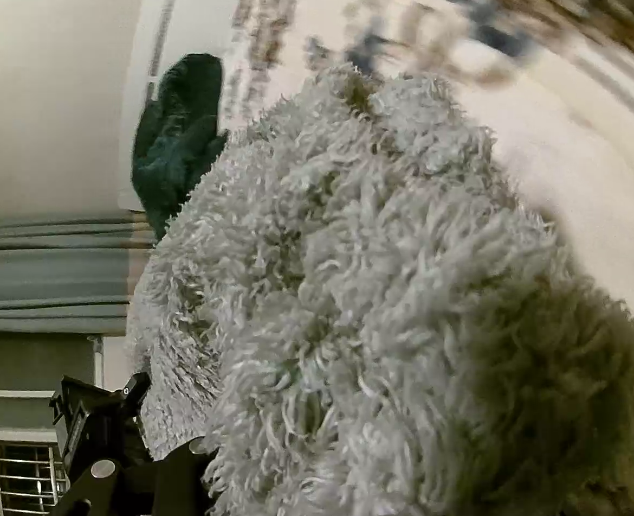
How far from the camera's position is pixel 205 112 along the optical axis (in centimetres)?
151.4

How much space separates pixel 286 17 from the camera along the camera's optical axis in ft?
2.401

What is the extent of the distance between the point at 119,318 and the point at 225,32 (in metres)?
2.141

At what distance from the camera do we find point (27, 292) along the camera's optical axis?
190.7 cm

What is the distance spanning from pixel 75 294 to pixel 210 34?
2.104 meters

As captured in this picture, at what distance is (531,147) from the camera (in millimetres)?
199

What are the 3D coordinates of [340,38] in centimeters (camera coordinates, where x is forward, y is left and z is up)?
(46.4, -3.9, 36.6)

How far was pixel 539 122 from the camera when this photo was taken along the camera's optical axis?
0.191 meters

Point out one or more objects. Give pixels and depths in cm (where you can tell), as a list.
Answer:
- dark green garment [178, 134]: 154.2 cm
- pants [370, 281]

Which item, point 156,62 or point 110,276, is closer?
point 156,62

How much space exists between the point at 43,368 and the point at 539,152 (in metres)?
2.971

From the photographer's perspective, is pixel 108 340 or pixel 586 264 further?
pixel 108 340

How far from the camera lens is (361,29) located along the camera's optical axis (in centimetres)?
40.7

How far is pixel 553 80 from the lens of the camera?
6.90 inches

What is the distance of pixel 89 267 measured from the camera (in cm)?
220.1

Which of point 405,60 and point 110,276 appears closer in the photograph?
point 405,60

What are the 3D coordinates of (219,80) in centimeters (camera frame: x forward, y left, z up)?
(155.4, 51.2, 96.8)

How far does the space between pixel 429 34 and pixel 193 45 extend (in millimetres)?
1981
